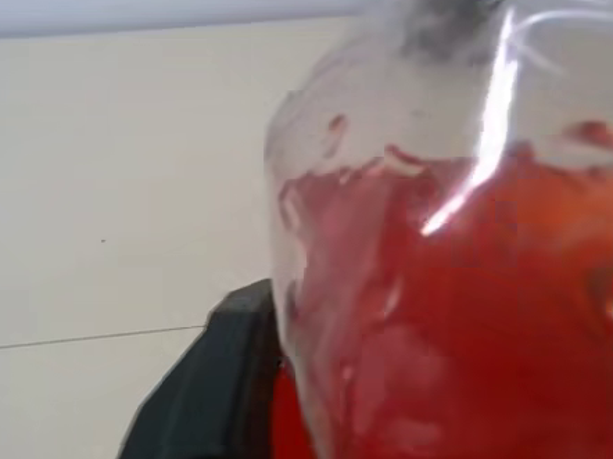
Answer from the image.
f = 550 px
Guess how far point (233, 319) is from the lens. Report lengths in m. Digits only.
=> 0.078
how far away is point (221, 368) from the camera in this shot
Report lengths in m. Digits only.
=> 0.069
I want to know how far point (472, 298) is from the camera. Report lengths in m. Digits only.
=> 0.164
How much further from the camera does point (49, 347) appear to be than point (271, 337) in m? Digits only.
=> 0.123
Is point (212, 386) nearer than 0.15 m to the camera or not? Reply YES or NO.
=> YES
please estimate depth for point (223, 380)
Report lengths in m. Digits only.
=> 0.067
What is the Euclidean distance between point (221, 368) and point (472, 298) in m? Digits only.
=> 0.113
